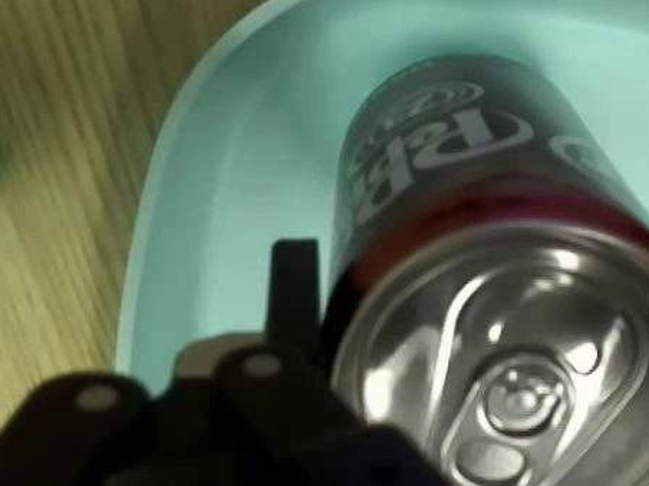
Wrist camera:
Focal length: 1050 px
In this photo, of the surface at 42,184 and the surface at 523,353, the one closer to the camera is the surface at 523,353.
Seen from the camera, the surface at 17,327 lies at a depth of 27.9 cm.
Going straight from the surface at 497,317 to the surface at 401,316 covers 1.4 cm.
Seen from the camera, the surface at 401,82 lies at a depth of 22.9 cm.
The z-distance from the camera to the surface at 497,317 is 15.0 cm.
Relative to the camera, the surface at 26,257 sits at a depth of 27.0 cm.
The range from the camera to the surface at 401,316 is 15.1 cm.
